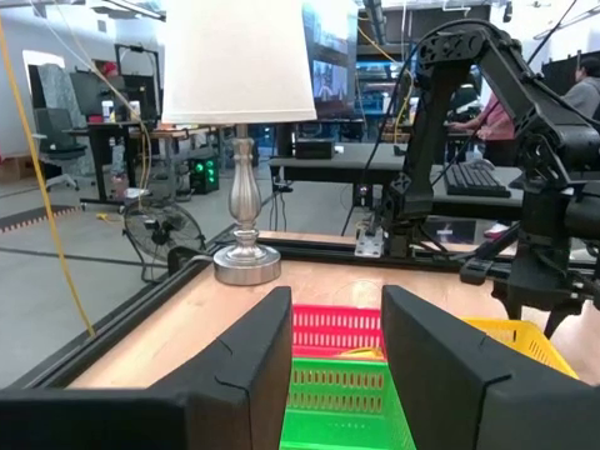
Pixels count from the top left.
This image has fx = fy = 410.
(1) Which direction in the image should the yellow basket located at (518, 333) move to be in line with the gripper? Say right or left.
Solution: Left
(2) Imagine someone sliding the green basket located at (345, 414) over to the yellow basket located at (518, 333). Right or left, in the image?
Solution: Right
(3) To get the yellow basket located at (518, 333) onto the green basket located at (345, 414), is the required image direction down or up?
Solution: Down
